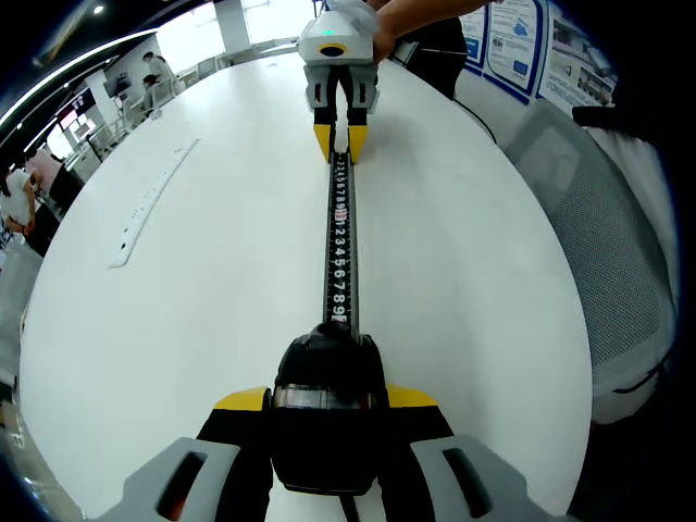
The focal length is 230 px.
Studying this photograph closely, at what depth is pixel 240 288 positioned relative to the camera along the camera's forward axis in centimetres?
18.4

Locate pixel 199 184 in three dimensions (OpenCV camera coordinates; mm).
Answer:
(-187, -126, 260)

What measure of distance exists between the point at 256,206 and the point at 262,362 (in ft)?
0.525

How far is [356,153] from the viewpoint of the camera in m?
0.240

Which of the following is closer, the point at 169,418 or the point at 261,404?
the point at 261,404

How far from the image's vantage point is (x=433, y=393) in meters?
0.140

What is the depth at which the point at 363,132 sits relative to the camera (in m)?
0.222

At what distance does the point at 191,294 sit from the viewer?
7.22 inches

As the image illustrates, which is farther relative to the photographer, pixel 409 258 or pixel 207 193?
pixel 207 193

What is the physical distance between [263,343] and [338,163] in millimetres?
204

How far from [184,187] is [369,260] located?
279 millimetres

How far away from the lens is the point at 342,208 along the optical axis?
0.688ft

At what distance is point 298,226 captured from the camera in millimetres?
212

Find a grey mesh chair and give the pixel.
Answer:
(608, 219)

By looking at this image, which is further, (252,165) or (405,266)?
(252,165)

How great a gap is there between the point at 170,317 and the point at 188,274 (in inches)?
1.81

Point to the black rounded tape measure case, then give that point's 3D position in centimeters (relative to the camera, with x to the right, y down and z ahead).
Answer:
(328, 423), at (-0.2, 5.5, 7.3)

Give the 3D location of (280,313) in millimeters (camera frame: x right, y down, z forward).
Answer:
(-42, 30, 173)

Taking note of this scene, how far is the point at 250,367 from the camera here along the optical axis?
15.4cm
